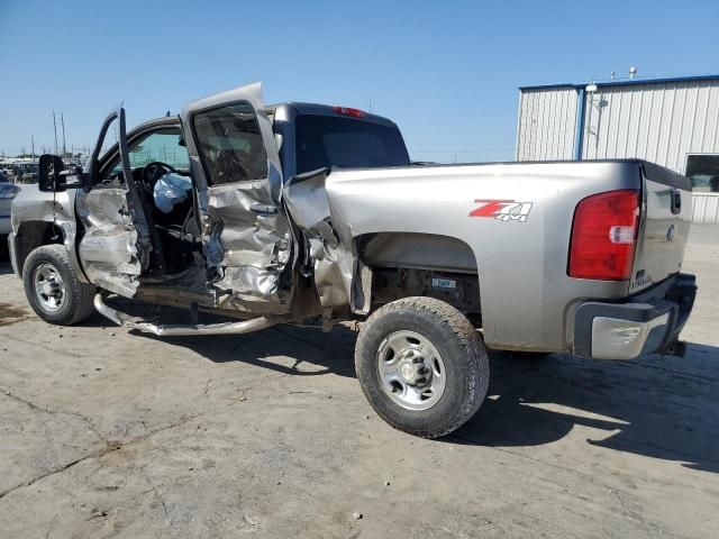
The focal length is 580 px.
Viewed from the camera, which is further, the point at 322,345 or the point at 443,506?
the point at 322,345

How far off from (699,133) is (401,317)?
17.2 m

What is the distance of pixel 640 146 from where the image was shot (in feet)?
59.4

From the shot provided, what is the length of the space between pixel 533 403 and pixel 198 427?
227 cm

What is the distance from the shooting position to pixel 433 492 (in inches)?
114

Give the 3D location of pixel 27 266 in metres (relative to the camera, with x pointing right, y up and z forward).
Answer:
(-3.42, 0.03, 5.96)

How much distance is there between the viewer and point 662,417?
12.7 feet

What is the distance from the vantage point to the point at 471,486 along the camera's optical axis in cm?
294

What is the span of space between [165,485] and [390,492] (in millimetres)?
1136

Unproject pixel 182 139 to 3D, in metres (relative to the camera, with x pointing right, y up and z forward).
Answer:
(-1.49, 1.09, 4.87)

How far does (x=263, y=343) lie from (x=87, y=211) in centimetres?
206

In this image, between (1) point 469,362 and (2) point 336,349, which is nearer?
(1) point 469,362

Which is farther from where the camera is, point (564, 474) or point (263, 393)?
point (263, 393)

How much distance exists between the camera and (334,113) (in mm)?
4586

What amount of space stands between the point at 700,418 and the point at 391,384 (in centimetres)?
211

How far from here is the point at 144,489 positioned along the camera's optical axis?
2.89m

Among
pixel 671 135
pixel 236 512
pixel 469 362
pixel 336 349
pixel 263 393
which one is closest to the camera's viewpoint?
pixel 236 512

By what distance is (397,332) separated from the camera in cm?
351

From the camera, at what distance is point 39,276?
5996mm

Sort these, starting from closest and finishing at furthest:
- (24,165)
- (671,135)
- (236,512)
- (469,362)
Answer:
(236,512)
(469,362)
(671,135)
(24,165)

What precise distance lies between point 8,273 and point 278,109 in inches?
284

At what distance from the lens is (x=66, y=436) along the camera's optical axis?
11.3 feet

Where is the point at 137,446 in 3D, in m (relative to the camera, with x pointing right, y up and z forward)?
(-1.28, -1.02, 3.34)
